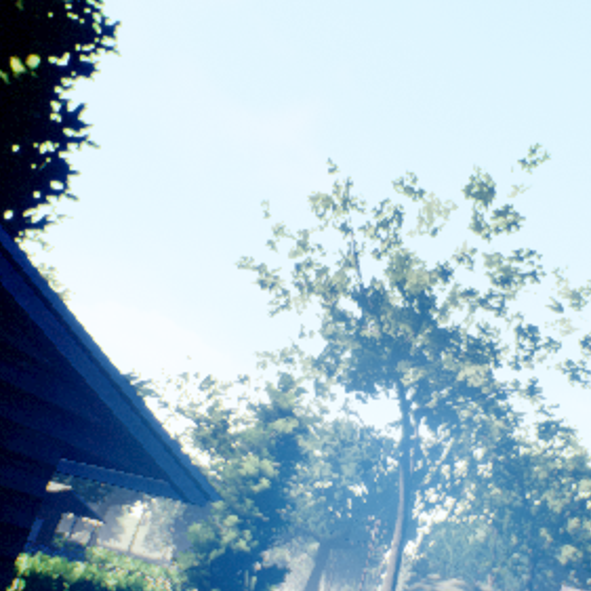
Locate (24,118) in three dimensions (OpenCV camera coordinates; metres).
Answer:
(-6.31, -3.98, 17.80)

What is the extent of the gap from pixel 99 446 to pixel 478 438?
200 feet

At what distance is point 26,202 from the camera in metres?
17.9

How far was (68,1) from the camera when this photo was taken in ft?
61.8

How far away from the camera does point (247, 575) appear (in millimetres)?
37645

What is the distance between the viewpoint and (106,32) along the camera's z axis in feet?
65.8

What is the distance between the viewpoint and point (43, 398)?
5.32 m

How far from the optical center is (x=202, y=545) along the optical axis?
3865cm

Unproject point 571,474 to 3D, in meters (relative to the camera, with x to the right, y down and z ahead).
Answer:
(23.38, 15.27, 53.07)

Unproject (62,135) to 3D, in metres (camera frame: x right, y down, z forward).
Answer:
(-5.71, -3.78, 18.57)

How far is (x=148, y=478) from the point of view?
627cm

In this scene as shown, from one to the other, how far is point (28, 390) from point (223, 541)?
3644 centimetres

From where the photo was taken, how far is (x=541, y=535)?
5103 cm

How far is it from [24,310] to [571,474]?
186 feet

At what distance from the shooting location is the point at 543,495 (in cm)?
5362

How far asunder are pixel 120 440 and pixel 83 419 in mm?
437
